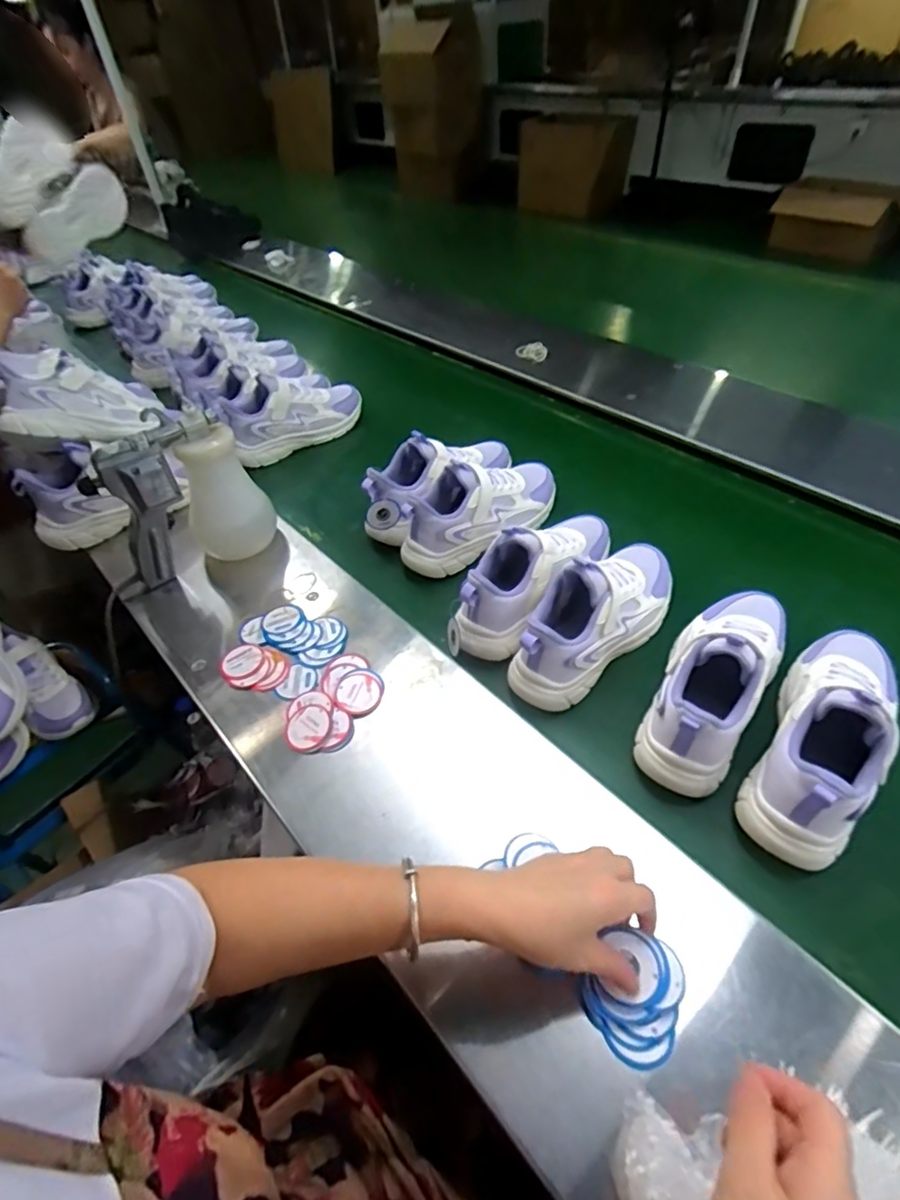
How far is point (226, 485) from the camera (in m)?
0.688
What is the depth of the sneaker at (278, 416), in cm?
98.8
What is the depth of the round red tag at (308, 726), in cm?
57.2
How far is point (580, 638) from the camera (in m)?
0.574
